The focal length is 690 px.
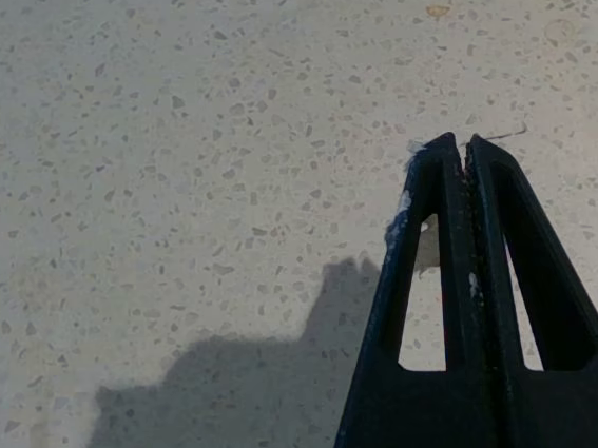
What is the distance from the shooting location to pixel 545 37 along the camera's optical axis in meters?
0.248

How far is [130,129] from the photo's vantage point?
258 millimetres

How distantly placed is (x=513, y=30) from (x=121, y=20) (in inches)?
5.91

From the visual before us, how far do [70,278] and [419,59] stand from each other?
0.144m

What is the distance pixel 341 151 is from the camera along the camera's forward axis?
0.799 ft

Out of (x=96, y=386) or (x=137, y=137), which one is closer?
(x=96, y=386)

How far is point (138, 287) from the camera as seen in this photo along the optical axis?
0.784 feet

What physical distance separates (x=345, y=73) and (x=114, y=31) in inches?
3.59

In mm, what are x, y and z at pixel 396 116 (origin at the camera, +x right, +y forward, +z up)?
(36, 245, 39)

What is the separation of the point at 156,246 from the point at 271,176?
4.5 cm

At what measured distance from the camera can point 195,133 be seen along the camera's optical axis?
0.254 metres

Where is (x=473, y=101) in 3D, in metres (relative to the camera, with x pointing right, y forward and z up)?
(0.064, 0.243, 0.044)

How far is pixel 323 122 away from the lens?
0.814 ft

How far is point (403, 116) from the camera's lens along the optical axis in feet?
0.804

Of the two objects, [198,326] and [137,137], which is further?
[137,137]

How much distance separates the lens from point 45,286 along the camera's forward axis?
0.800 ft

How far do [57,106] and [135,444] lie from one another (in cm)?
12.4

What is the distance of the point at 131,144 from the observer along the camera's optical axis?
0.256 m

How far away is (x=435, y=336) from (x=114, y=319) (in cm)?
10.4

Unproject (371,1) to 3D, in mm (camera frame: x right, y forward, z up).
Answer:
(29, 263, 86)
